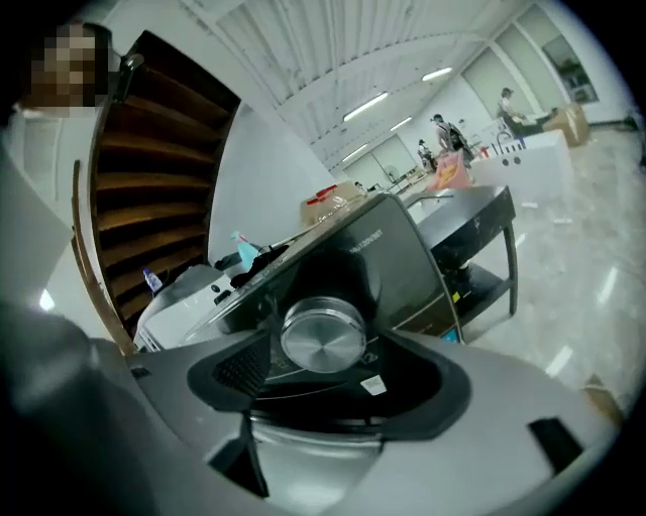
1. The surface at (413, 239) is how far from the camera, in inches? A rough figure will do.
approx. 4 inches
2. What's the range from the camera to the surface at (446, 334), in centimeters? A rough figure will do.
approx. 11 centimeters
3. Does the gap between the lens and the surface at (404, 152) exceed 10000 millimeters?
no
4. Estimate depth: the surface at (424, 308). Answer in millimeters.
approx. 108 millimeters
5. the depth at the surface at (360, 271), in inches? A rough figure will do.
approx. 4 inches
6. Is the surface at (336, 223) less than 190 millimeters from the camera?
yes
